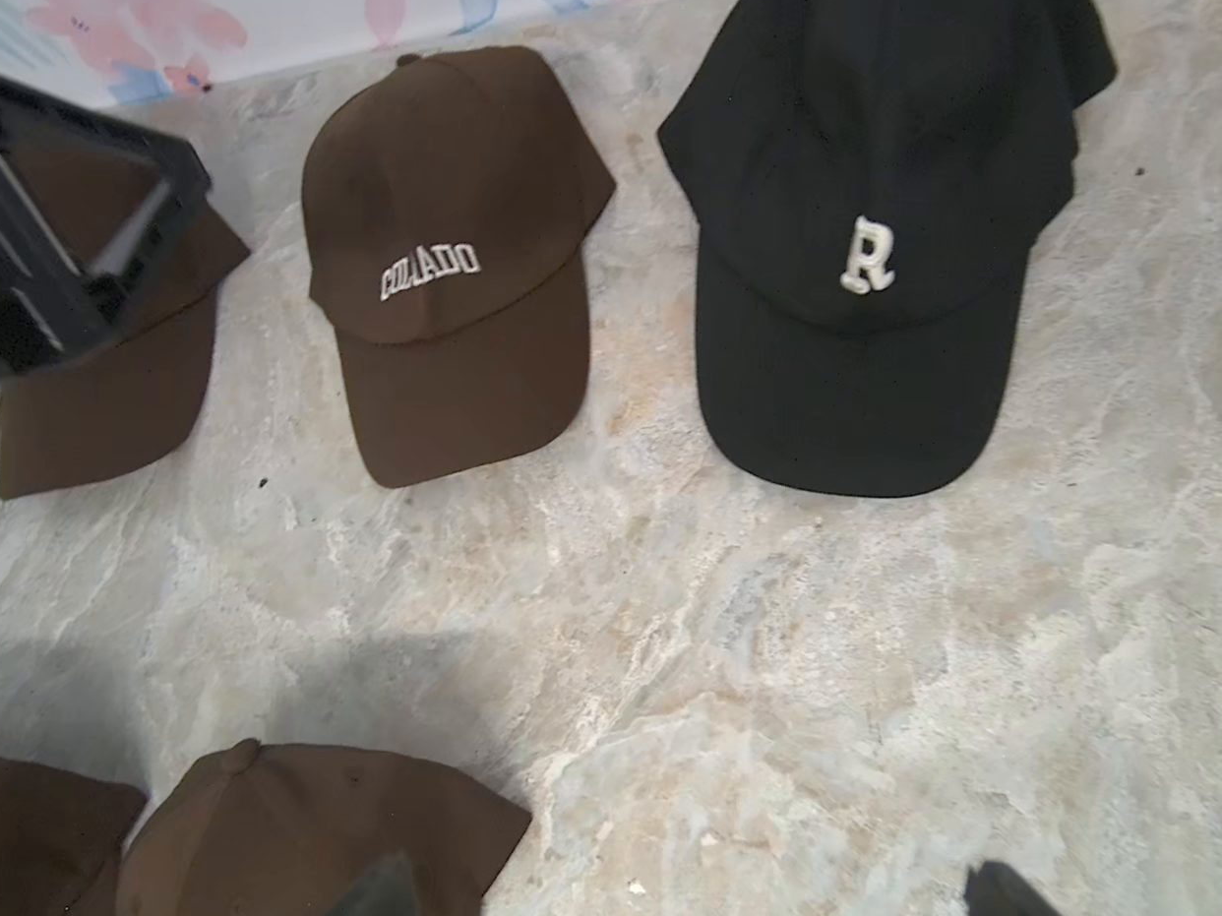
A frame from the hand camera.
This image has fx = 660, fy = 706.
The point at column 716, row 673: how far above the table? 0 mm
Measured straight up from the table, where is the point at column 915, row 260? 66 mm
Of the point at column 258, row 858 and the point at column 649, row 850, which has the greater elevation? the point at column 258, row 858
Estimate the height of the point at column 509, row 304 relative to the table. 23 mm
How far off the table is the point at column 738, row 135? 62 mm
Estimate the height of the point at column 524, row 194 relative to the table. 36 mm
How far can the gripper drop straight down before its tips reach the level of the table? 253 mm
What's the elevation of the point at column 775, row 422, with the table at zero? 21 mm
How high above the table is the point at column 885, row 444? 22 mm
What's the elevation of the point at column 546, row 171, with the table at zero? 31 mm
